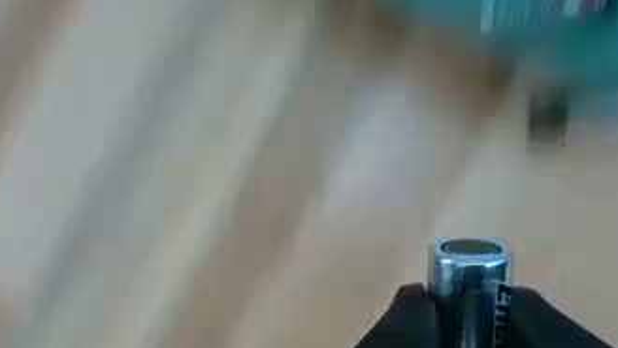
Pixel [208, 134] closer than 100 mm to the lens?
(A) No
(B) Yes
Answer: (A)
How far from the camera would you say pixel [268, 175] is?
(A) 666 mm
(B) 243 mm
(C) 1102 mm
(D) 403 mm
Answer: (B)
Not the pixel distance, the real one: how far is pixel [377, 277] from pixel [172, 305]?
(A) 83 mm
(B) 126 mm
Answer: (A)
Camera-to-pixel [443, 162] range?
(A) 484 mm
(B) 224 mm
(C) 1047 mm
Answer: (B)
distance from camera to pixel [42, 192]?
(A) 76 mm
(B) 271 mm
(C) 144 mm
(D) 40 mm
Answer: (B)
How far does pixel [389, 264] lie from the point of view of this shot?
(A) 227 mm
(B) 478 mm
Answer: (A)
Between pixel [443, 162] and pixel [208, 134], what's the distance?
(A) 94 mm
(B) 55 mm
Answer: (A)
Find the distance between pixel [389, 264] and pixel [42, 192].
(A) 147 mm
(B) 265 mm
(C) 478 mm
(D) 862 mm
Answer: (A)
